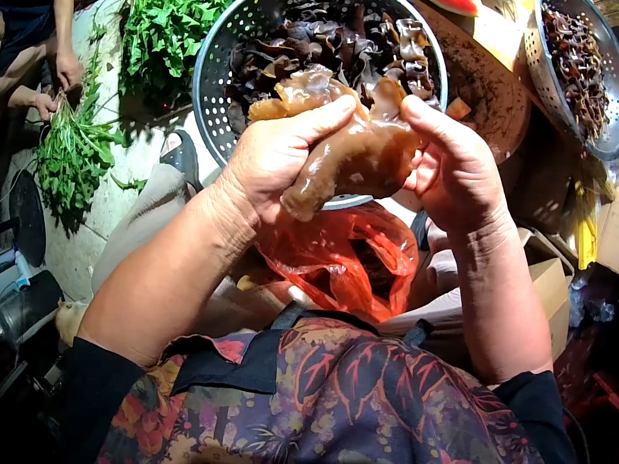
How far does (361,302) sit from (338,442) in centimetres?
37.9

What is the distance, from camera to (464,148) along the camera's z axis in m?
0.150

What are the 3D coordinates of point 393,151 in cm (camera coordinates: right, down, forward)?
(6.5, -6.3, 19.3)

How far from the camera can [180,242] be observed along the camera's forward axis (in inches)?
7.12

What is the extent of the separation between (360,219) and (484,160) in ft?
1.048

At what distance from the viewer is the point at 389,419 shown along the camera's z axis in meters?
0.153

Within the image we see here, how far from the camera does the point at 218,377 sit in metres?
0.172

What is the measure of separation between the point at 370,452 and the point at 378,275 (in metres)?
0.466

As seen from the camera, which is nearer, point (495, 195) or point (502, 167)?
point (495, 195)

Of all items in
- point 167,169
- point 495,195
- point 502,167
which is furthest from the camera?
point 502,167

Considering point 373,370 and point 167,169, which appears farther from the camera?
point 167,169

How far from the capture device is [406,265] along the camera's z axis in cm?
47.8

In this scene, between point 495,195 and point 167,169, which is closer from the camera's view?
point 495,195

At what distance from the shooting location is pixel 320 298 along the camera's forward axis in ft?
1.414

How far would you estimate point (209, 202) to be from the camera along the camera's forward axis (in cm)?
18.3

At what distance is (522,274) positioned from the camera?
0.174 metres

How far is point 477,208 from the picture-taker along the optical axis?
0.168 metres

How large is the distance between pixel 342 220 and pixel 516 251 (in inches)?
13.52

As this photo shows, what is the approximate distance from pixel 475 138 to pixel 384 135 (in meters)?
0.073

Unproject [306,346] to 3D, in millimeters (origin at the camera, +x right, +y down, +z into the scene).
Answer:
(-4, 92, 199)

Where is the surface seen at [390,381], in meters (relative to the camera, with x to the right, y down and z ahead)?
(0.055, 0.110, 0.165)

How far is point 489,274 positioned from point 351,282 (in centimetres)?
32.3

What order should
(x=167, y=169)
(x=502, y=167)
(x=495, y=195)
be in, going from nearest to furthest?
(x=495, y=195), (x=167, y=169), (x=502, y=167)
